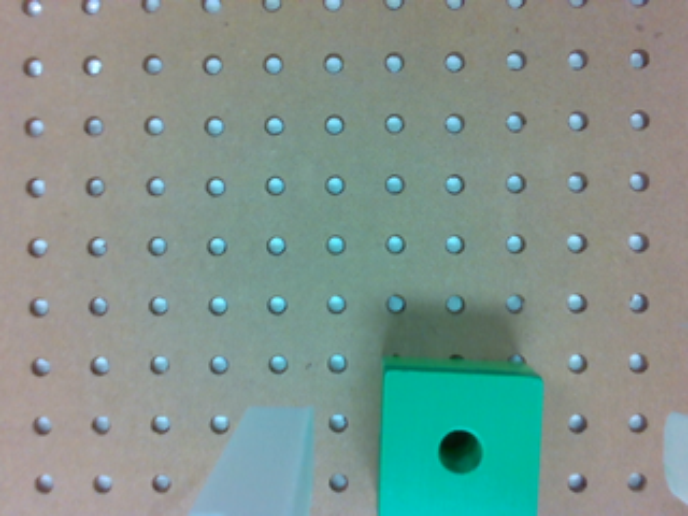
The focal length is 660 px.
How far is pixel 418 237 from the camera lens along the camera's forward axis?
27.0 cm

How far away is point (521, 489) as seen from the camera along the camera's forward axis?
9.47 inches

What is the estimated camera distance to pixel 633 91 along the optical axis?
26.7 centimetres

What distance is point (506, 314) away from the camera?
270 millimetres

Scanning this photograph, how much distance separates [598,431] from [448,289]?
0.084m

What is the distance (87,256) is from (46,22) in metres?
0.096

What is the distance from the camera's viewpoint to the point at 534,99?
268mm

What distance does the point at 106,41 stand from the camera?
269 mm

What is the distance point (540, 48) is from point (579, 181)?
0.056m

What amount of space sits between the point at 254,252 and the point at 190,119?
0.060 meters

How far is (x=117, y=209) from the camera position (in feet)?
0.889

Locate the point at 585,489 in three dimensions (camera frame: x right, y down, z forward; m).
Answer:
(0.098, 0.095, 0.271)

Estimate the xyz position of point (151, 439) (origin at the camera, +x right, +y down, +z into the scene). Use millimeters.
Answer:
(-80, 75, 273)

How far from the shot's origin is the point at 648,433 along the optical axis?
0.270 metres

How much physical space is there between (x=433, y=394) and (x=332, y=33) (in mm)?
148

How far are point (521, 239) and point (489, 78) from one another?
2.62 inches

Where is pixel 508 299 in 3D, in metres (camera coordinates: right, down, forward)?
(0.067, 0.018, 0.272)

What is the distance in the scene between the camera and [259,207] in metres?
0.270
